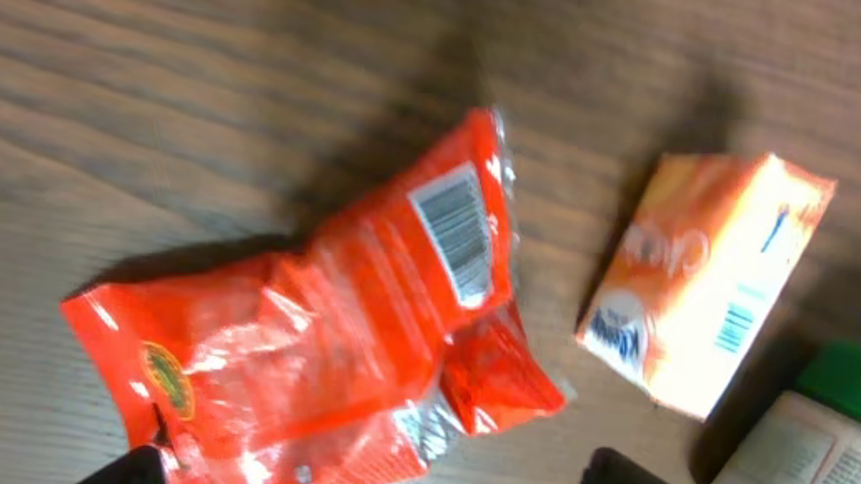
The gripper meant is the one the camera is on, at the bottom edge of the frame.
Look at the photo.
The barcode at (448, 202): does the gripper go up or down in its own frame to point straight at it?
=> up
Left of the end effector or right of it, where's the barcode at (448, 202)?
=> right
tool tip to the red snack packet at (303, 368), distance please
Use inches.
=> 2.7
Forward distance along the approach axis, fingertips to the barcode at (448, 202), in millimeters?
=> 79
